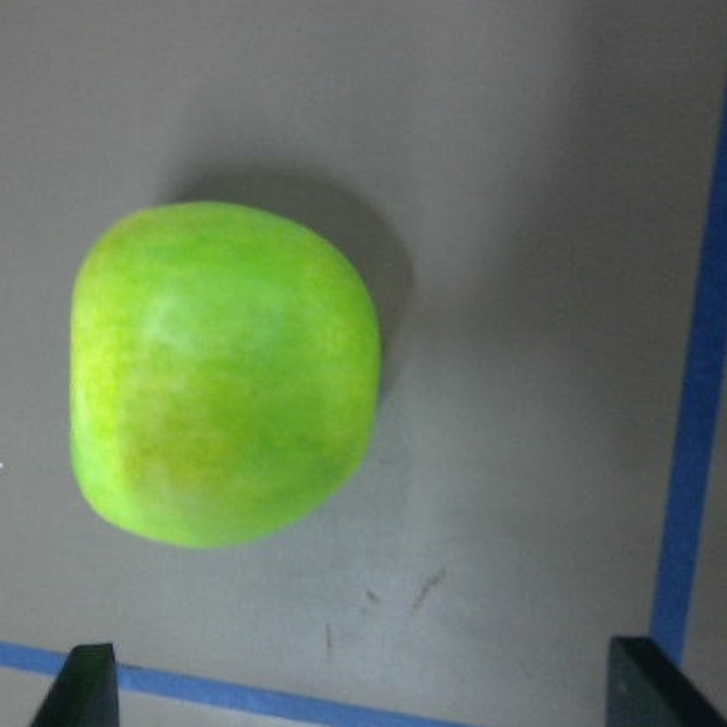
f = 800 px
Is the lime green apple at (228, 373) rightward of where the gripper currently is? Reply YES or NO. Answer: NO.
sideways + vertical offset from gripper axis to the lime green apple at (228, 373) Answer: 2.6 cm to the left, then 5.6 cm up.
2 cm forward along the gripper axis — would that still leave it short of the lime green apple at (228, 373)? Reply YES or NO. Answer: NO.
